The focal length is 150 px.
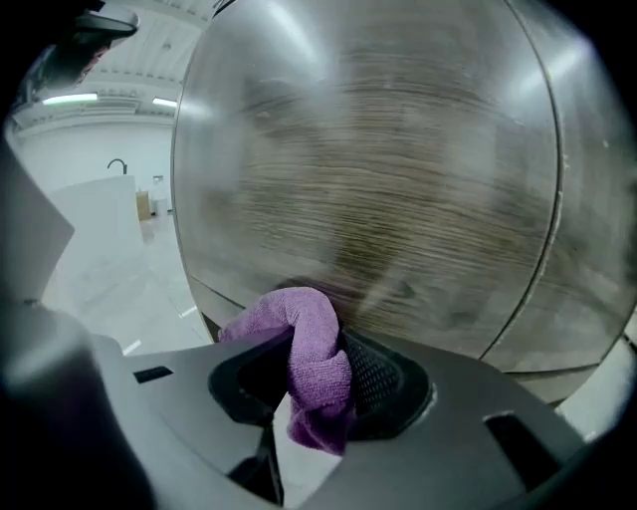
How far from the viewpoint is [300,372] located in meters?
0.075

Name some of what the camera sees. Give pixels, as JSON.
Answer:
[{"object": "purple cloth", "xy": [313, 364]}]

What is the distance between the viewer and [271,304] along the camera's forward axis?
0.341 ft

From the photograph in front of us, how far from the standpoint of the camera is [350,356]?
0.289 feet
